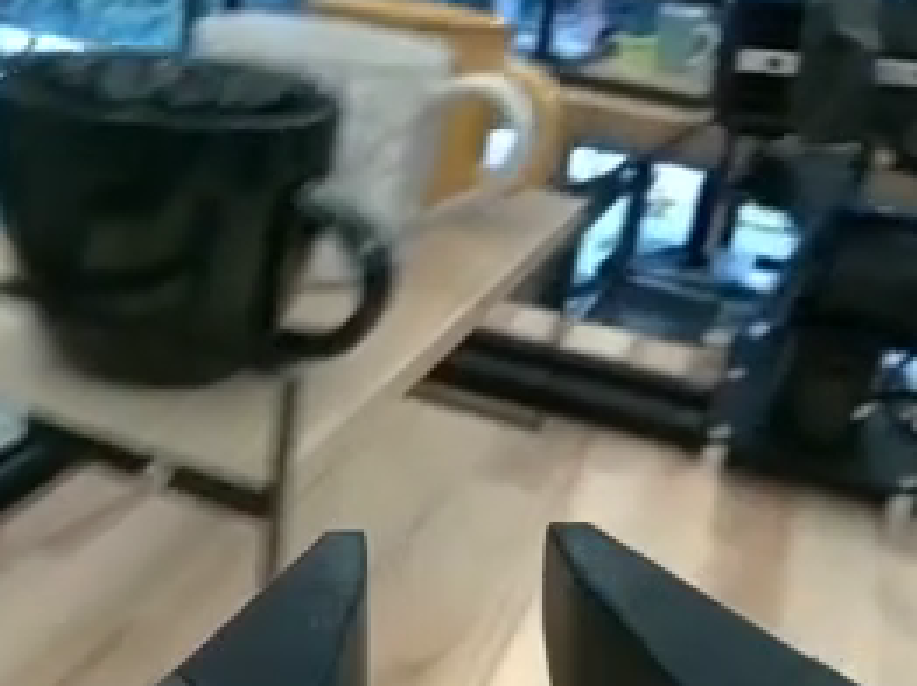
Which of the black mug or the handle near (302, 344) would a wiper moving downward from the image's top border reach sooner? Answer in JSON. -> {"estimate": "the black mug"}
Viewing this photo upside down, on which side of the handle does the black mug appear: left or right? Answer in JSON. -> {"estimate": "right"}
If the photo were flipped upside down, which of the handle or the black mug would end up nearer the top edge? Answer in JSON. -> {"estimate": "the handle"}
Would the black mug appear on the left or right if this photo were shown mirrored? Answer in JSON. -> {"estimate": "right"}
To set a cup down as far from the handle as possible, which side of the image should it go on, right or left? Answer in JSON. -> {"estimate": "right"}
